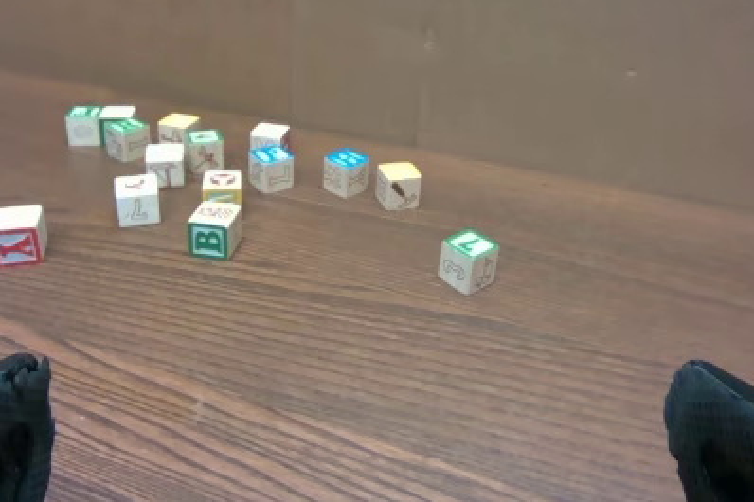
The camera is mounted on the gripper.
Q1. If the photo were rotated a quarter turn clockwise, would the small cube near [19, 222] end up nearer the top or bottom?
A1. top

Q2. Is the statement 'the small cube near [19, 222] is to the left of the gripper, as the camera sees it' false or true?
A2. true

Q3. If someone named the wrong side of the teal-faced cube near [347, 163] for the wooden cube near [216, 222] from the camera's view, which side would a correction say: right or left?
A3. left

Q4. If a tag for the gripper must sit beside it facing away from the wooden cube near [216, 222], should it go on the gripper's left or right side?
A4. right

